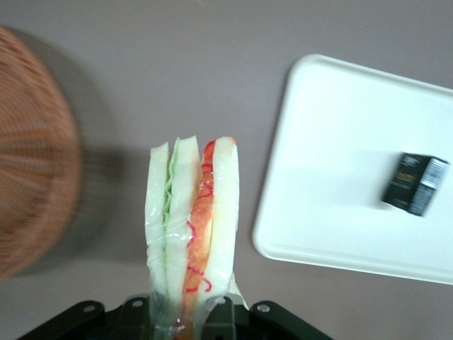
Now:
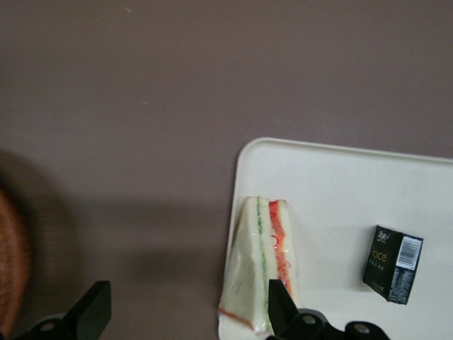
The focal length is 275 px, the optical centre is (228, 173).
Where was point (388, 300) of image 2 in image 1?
[408, 212]
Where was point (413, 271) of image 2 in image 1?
[435, 189]
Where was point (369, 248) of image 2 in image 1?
[393, 172]
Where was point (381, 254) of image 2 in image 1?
[406, 175]
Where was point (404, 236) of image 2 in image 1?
[432, 158]
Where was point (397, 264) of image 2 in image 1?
[422, 182]
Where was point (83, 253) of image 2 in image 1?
[125, 159]
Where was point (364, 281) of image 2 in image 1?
[384, 200]
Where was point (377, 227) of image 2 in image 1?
[403, 153]
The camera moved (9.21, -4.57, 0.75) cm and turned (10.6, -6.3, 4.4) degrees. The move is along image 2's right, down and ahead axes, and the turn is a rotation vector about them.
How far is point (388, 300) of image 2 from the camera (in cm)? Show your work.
Same point in image 1: (408, 212)
Lens distortion: small
Corrected for the turn = (408, 212) rotated by (-10.6, 6.3, -4.4) degrees = (469, 254)
Disparity in x = 469 - 388 = 81 px
Pixels from centre = 469 - 228 = 241 px
Depth = (focal length * move right - pixels from centre * move ahead) / disparity = (275 * 9.21 - 241 * 0.75) / 81 = (2532.75 - 180.75) / 81 = 2352 / 81 = 29.0 cm
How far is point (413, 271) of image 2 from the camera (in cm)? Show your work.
Same point in image 1: (435, 189)
Lens distortion: small
Corrected for the turn = (435, 189) rotated by (-10.6, 6.3, -4.4) degrees = (496, 226)
Disparity in x = 496 - 413 = 83 px
Pixels from centre = 496 - 228 = 268 px
Depth = (focal length * move right - pixels from centre * move ahead) / disparity = (275 * 9.21 - 268 * 0.75) / 83 = (2532.75 - 201) / 83 = 2331.75 / 83 = 28.1 cm
